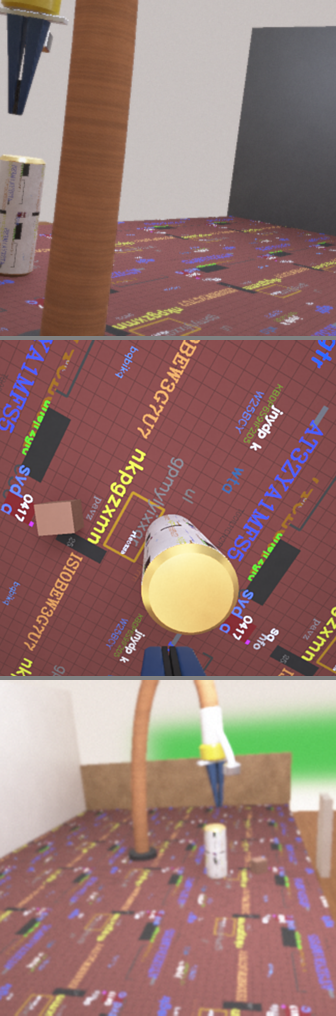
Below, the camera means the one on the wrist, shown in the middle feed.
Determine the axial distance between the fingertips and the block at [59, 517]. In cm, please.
approximately 15.1 centimeters
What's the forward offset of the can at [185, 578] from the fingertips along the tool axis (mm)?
approximately 47 millimeters
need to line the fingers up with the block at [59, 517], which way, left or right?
left
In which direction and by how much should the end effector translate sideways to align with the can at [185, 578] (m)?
right: 0.014 meters
